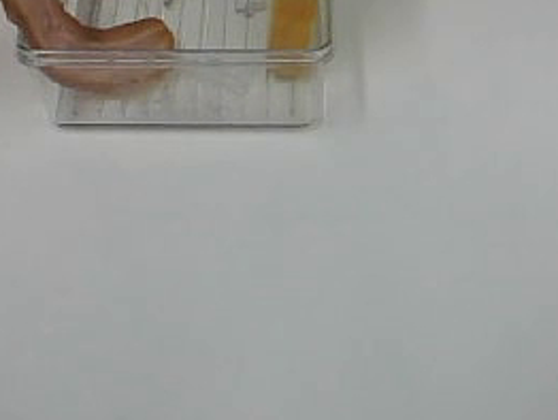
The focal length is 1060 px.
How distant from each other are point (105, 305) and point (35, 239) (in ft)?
0.151

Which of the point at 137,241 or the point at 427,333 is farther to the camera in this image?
the point at 137,241

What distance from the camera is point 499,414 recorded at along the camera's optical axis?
0.387 m

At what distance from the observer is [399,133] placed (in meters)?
0.473

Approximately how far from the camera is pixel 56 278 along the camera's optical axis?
0.426 m

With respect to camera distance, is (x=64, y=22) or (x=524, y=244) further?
(x=64, y=22)

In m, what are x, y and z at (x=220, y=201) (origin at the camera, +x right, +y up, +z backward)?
(-0.025, 0.004, -0.450)

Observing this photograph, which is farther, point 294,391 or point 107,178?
point 107,178

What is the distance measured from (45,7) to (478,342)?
0.228 meters

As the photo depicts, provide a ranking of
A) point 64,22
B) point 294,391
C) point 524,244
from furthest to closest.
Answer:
point 64,22, point 524,244, point 294,391

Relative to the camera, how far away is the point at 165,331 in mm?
410

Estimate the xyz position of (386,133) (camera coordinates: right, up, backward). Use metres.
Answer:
(0.048, 0.034, -0.473)

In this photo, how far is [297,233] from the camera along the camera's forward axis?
43.9 cm

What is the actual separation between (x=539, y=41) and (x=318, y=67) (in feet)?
0.393

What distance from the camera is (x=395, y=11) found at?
524mm

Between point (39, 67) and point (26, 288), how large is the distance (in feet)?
0.315

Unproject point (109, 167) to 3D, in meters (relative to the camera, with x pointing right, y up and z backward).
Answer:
(-0.074, 0.019, -0.463)

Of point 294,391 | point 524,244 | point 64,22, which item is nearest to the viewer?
point 294,391

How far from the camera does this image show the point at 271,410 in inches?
15.28

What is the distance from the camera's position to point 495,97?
1.595 feet

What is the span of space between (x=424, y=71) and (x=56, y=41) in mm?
169

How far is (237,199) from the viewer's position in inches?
17.75

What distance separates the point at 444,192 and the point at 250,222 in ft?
0.273
